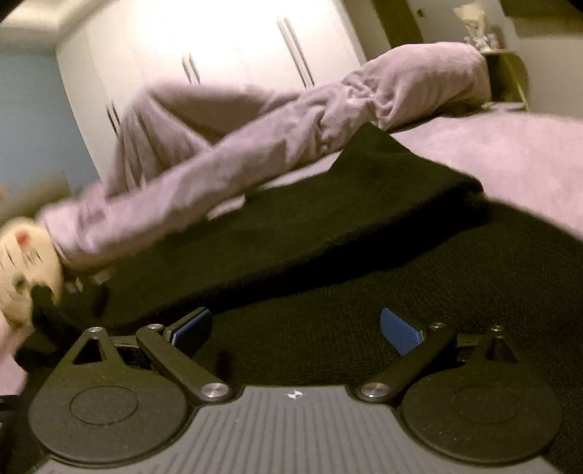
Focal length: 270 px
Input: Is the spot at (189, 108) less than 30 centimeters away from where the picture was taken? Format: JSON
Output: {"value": false}
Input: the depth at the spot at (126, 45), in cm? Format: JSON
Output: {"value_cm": 142.6}
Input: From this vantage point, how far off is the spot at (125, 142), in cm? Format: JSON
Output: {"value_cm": 71.2}
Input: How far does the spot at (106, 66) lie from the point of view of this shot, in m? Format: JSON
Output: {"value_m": 1.486}
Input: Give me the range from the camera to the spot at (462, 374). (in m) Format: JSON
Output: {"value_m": 0.056}
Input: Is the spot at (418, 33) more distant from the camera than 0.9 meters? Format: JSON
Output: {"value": true}
